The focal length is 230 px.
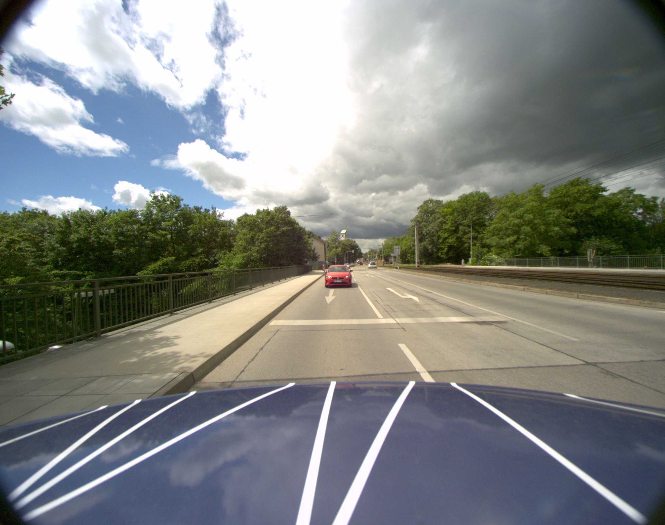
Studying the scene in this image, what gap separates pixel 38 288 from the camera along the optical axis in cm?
1222

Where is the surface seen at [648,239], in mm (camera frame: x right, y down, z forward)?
(52896, -4277, 39282)

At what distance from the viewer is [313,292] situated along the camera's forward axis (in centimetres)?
1355

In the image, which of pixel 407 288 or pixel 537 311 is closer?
pixel 537 311

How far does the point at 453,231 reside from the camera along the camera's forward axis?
195ft

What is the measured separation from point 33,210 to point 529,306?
179ft

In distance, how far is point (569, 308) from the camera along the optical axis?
7.63 meters

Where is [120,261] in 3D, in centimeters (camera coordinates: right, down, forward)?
(-2639, -45, 2891)

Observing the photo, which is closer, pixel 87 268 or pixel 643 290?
pixel 643 290

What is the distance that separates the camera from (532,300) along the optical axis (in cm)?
926

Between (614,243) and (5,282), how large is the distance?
63568 mm

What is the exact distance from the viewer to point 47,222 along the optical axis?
2944cm

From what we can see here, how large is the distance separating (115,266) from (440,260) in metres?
62.8

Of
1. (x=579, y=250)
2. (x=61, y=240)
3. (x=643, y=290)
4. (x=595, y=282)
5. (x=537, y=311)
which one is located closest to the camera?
(x=537, y=311)

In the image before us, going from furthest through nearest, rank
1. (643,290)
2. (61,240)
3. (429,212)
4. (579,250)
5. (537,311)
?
(429,212) → (579,250) → (61,240) → (643,290) → (537,311)

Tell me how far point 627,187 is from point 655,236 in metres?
9.43

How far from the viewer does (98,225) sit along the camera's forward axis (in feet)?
97.7

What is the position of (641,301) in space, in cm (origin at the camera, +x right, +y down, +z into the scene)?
(978, 115, 743)

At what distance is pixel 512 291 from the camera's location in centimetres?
1154

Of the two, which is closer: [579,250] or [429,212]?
[579,250]

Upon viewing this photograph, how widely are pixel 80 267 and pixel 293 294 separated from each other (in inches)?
1267

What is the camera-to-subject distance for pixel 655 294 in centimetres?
881

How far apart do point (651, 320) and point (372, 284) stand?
42.2 ft
